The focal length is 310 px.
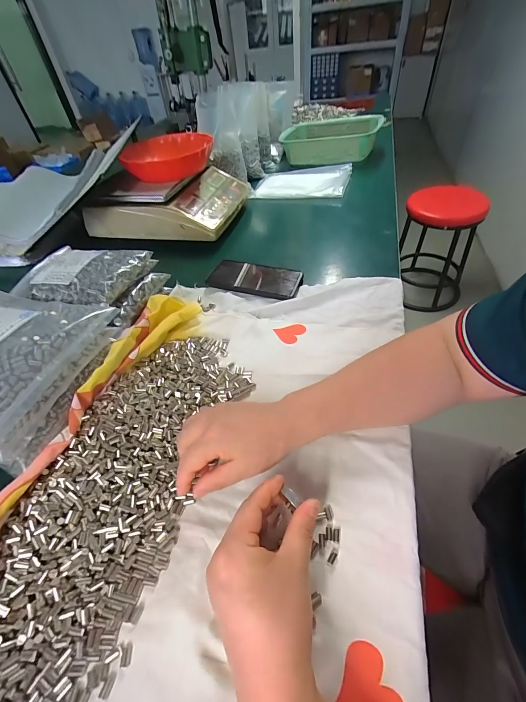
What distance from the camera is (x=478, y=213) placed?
124.9 centimetres

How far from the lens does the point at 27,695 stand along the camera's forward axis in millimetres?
218

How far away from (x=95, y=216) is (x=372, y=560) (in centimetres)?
78.4

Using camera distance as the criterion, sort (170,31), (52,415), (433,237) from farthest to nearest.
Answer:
(433,237)
(170,31)
(52,415)

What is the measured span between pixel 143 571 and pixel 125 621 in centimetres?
3.3

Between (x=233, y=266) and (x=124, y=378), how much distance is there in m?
0.28

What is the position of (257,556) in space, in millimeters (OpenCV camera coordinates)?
(-3, 137, 204)

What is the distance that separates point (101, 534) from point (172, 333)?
10.66 inches

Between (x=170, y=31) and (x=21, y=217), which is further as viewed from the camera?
(x=170, y=31)

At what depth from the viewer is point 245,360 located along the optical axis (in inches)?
16.65

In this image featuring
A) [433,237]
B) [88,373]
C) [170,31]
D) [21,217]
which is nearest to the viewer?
[88,373]

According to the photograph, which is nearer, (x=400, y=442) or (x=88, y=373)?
(x=400, y=442)

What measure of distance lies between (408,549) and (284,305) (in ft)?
1.12

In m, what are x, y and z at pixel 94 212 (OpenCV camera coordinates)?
(-0.368, -0.304, 0.669)

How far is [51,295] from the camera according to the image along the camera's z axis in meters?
0.42

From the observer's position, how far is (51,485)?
30.0 cm

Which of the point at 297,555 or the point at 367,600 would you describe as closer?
the point at 297,555

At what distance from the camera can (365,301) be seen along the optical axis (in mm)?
482

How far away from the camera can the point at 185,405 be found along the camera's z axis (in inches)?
14.45

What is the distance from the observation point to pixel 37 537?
26.8cm

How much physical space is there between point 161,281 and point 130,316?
0.306 feet

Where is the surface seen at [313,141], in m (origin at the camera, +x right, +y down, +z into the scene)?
(0.151, -0.627, 0.914)

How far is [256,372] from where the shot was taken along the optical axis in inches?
15.91
